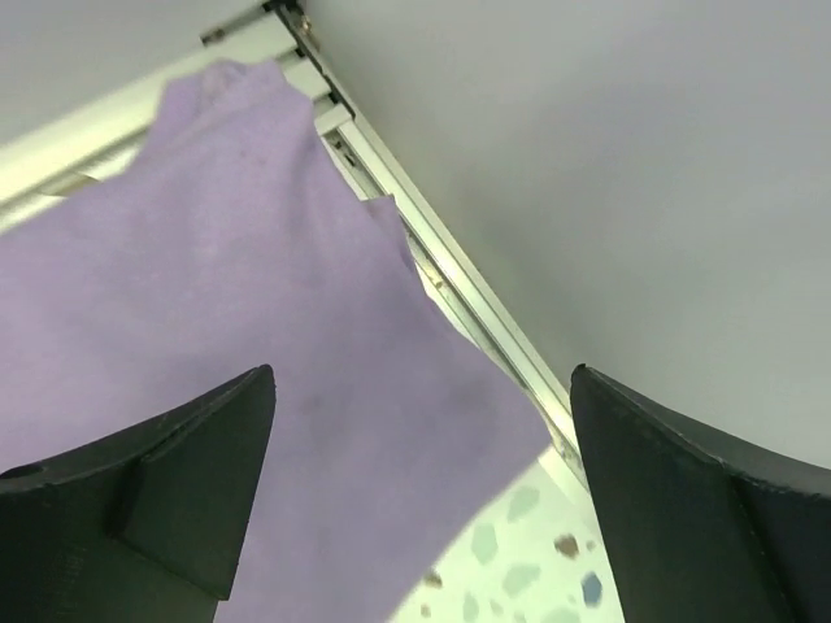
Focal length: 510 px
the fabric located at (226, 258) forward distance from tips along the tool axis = 3.3 inches.
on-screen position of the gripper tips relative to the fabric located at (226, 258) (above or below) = Below.
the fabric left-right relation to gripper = Left.
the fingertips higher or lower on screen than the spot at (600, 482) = Higher.
